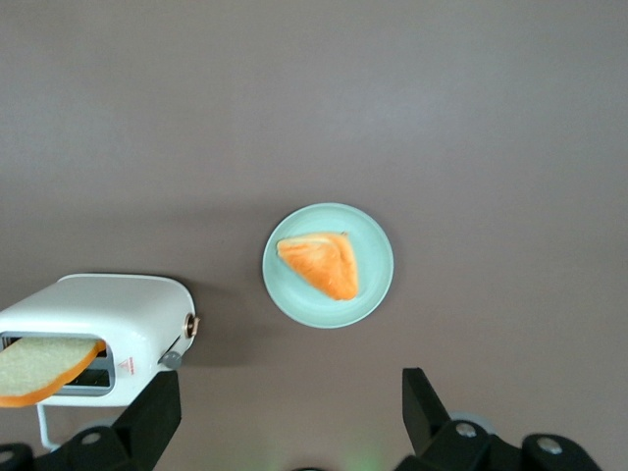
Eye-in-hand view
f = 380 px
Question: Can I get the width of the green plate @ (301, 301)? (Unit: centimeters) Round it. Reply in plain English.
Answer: The breadth of the green plate @ (301, 301) is about 20 cm.

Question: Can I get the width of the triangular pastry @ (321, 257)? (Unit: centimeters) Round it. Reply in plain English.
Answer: The breadth of the triangular pastry @ (321, 257) is about 10 cm.

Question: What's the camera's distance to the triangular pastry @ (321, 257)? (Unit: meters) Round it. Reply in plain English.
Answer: The distance between the lens and the triangular pastry @ (321, 257) is 0.56 m.

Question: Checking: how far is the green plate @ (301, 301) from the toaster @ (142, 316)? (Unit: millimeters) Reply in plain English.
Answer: Taking depth into account, the green plate @ (301, 301) and the toaster @ (142, 316) are 235 mm apart.

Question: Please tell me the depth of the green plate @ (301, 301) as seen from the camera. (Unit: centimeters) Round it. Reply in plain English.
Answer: In camera coordinates, the green plate @ (301, 301) has a depth of 61 cm.

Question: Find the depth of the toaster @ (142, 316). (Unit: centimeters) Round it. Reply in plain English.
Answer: From the lens, the toaster @ (142, 316) is about 49 cm away.

